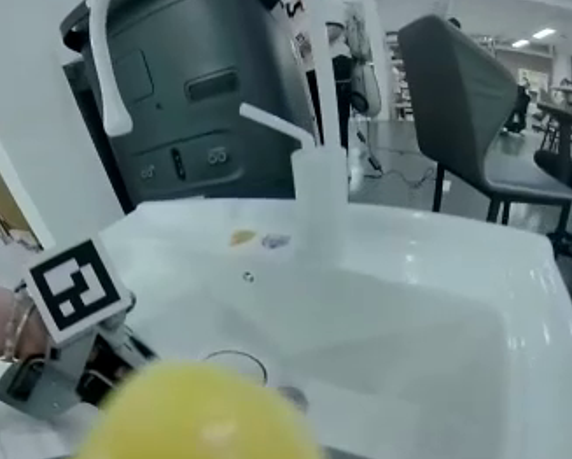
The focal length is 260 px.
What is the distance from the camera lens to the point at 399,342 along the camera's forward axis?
27.3 centimetres

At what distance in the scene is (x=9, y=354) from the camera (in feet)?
0.399

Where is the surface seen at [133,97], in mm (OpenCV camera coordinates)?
(-366, -362, 605)

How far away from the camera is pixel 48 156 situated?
532mm

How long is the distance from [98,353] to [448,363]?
1.083 feet

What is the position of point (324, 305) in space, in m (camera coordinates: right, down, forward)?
(0.048, 0.089, 0.312)

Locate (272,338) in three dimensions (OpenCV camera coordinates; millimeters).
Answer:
(-17, 158, 364)

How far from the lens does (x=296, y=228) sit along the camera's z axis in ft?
1.226

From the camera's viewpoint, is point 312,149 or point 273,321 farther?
point 273,321

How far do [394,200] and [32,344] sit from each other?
2089mm

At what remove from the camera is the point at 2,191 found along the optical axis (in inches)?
36.35

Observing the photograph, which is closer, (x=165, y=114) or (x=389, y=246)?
(x=389, y=246)

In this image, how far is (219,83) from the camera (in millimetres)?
577

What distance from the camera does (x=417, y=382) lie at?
263 millimetres

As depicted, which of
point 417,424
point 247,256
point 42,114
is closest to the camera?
point 417,424

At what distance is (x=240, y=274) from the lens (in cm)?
35.9

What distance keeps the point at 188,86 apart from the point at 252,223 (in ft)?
1.341

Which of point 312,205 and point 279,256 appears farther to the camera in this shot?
point 279,256

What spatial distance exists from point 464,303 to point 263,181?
0.526 m

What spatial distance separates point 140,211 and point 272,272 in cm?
37.3

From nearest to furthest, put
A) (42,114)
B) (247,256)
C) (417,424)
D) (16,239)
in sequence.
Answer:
(417,424) < (247,256) < (42,114) < (16,239)

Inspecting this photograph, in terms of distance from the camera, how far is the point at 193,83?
0.578 meters

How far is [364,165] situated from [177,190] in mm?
2211
